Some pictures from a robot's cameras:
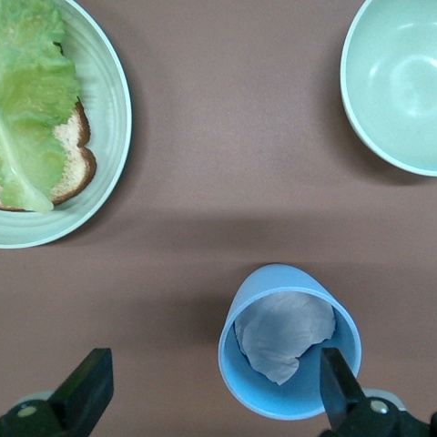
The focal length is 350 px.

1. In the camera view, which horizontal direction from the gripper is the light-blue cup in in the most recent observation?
right
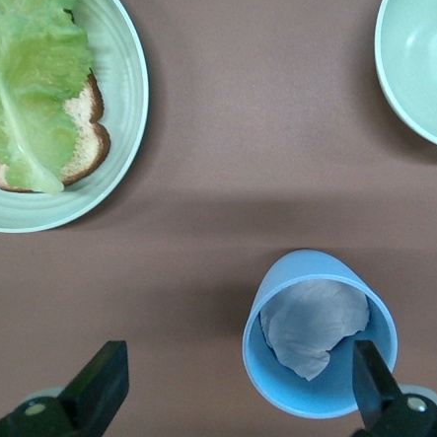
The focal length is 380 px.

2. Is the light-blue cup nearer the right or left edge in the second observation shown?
right
